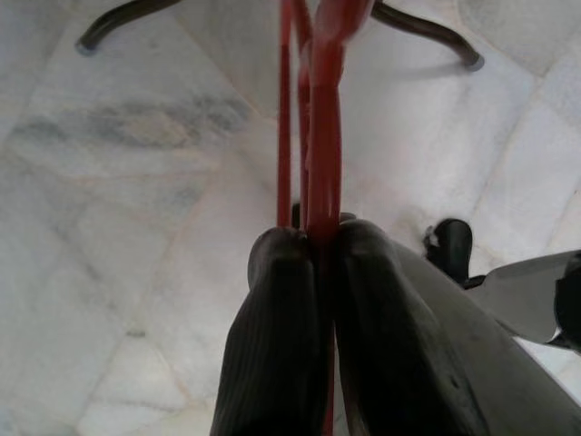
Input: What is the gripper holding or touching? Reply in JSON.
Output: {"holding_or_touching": "a red, cord-like strand"}
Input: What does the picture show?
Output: A dark gripper is at some glossy red strands above a pale stone floor, with curved metal legs at the top and a white and black object at the right.
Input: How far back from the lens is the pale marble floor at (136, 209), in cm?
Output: ~60.8cm
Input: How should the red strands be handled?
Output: Grip gently and avoid tugging or tangling.
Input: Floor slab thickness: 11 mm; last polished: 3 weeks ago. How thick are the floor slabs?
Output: The floor slabs are 11 mm thick.
